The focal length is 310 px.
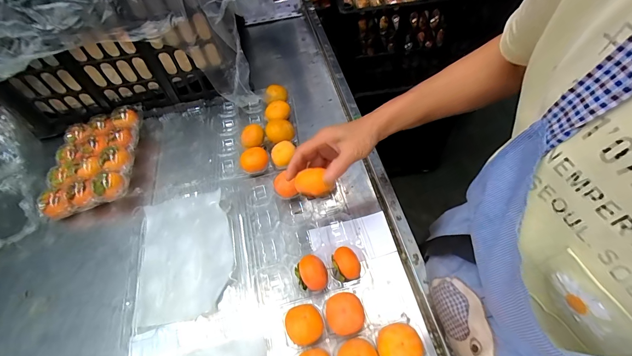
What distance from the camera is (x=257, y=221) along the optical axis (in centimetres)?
51.1

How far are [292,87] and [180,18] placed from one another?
25.9 centimetres

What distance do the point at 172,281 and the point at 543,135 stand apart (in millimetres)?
491

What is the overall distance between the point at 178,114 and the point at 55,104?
0.235 meters

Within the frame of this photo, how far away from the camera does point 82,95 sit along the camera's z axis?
62.2 cm

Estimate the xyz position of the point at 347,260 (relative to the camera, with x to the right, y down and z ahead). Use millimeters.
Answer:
(44, 115, 429)

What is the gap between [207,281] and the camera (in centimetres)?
46.3

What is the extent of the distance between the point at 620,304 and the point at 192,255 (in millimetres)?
489

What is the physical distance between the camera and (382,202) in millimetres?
513

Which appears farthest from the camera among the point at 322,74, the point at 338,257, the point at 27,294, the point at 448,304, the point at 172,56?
the point at 322,74

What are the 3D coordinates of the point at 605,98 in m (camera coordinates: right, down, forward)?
(0.156, -0.042, 0.167)

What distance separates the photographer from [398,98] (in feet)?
1.364

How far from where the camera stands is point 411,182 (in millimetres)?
1451

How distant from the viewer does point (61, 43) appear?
494 mm

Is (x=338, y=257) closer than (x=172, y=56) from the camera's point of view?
Yes

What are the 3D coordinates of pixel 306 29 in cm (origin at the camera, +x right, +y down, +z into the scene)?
(-2.6, -39.7, 82.8)

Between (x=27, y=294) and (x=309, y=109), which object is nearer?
(x=27, y=294)

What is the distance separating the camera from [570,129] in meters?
0.181

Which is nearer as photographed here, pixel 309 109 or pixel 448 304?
pixel 448 304

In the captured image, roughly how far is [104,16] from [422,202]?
4.045ft

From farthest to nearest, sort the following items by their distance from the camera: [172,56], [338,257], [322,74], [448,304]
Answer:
1. [322,74]
2. [172,56]
3. [338,257]
4. [448,304]

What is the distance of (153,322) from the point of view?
0.433m

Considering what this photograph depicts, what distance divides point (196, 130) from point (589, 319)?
0.690m
